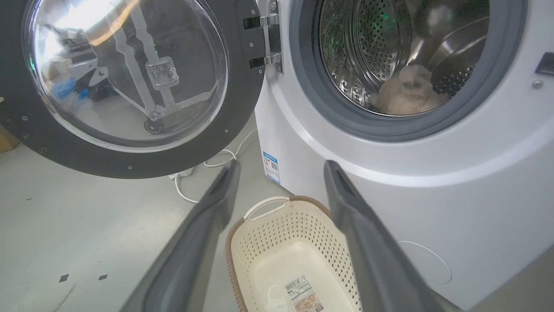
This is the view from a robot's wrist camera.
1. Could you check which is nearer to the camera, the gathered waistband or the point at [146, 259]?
The camera can't see the gathered waistband from here.
2. In this picture, how far from the camera is the point at [189, 251]?
roughly 6.5 centimetres
3. How far is the hinge from me, looking through this camera?
roughly 45.2 centimetres
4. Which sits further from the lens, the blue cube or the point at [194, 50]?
I can't find the blue cube in this picture.
5. The point at [330, 152] to the point at [151, 136], how far?
roughly 38.7 centimetres
